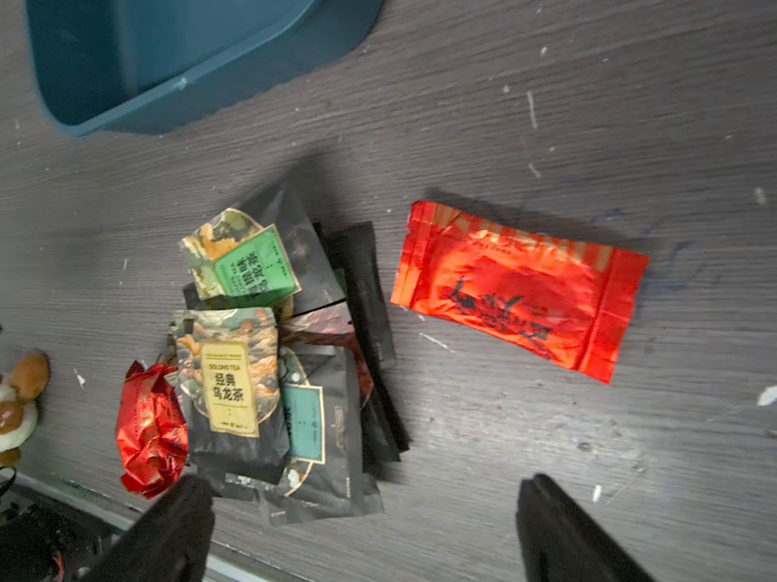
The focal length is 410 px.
Fingertips to the green label at <256, 275>, what's the distance?
~16.5 cm.
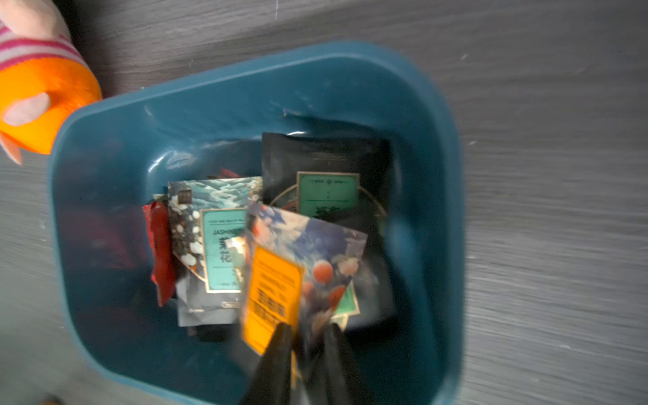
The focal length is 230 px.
Fingertips to the orange label, what's the distance?
~2.7 cm.
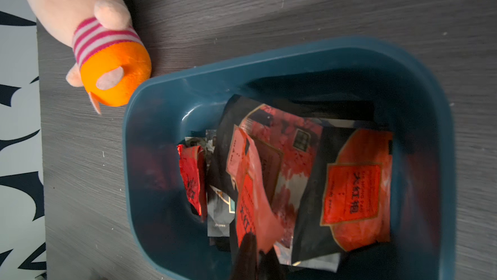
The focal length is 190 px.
Fingertips to the red tea bag at <192, 155>, what's the distance?
~11.3 cm.
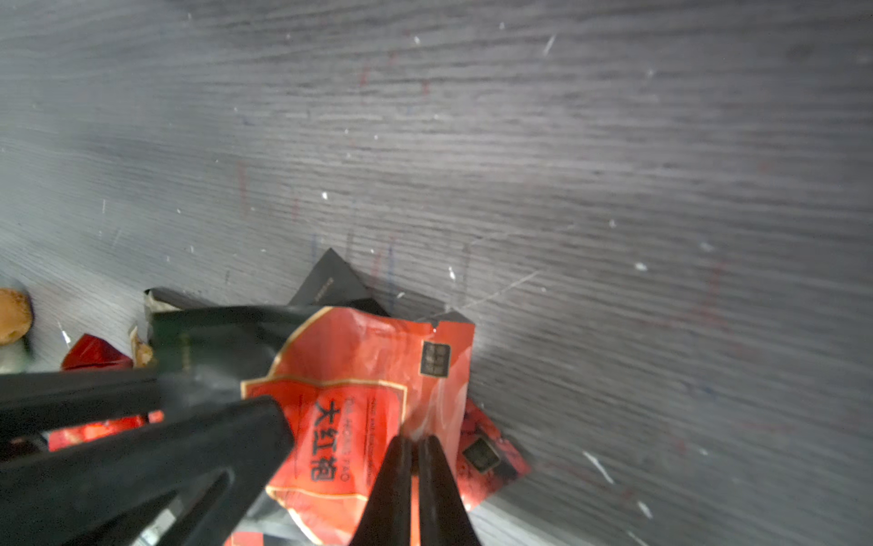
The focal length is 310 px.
Fingertips to the orange label at <343, 417>, what's the distance?
~2.7 cm.
